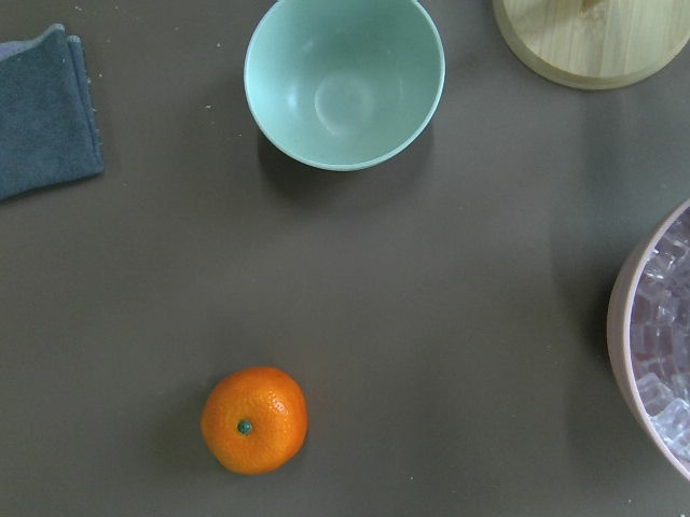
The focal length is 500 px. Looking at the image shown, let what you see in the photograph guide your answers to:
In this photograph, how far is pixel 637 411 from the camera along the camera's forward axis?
0.260m

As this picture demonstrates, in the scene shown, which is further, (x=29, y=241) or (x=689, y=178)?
(x=29, y=241)

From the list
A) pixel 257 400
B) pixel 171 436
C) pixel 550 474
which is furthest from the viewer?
pixel 171 436

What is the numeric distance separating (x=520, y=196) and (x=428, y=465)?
210 millimetres

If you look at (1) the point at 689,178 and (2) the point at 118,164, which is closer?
(1) the point at 689,178

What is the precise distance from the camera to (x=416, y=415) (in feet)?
1.210

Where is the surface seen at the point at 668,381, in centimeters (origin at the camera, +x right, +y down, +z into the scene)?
(20.3, 7.9, 31.1)

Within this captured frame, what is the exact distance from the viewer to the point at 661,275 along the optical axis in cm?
30.5

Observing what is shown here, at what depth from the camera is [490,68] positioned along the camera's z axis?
1.239ft

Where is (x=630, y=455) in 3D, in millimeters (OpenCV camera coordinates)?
(202, 141, 351)

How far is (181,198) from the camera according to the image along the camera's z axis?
397 millimetres

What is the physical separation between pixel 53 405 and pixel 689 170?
0.517 meters

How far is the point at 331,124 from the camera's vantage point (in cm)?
37.8

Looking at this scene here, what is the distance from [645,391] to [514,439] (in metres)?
0.096

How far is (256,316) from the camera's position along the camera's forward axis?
1.265ft

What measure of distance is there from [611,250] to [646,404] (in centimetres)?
11.2

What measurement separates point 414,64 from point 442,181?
87 millimetres

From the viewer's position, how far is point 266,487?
0.377m

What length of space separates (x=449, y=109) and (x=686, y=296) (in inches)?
8.07

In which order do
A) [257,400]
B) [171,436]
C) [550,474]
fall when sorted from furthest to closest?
[171,436], [550,474], [257,400]

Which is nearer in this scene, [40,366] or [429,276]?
[429,276]

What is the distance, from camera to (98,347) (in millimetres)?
397

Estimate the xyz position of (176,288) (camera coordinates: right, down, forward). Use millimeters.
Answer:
(-134, 25, 393)
